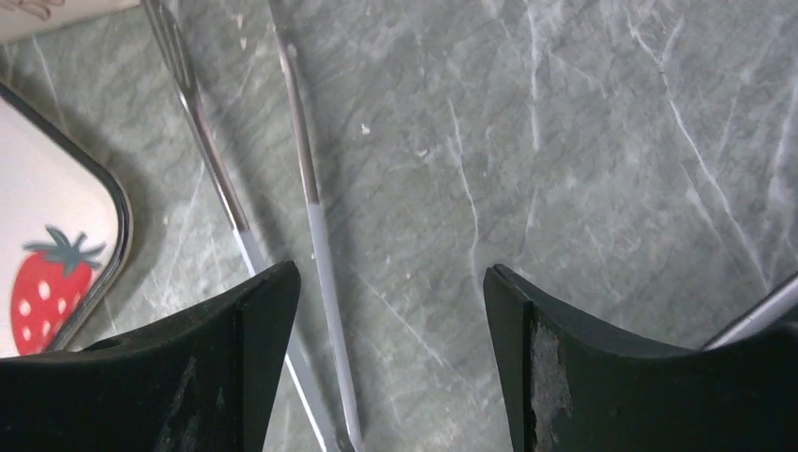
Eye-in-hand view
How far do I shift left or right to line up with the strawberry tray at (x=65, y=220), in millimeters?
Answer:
207 millimeters to the left, roughly.
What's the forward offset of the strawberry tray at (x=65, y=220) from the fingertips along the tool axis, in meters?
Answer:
Approx. 0.081 meters.
